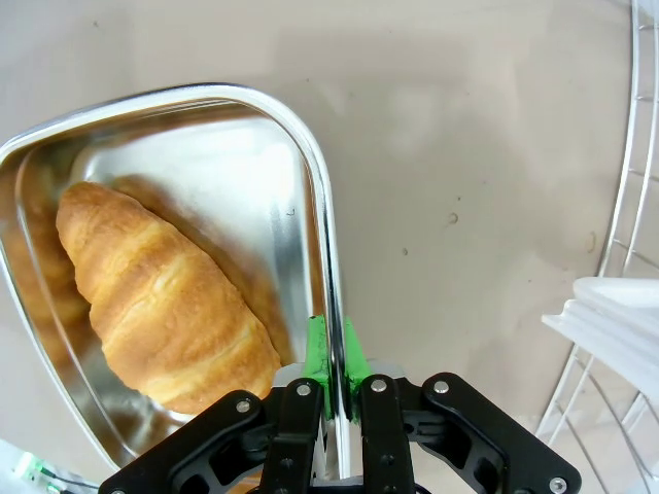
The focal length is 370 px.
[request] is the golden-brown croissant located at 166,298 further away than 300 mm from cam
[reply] No
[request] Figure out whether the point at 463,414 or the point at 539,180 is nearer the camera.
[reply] The point at 463,414
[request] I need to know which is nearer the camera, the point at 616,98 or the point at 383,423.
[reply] The point at 383,423
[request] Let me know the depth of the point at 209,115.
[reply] 143 mm
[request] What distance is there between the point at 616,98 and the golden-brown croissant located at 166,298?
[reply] 223 mm
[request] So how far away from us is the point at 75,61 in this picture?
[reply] 137 mm
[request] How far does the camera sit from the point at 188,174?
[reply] 154 mm
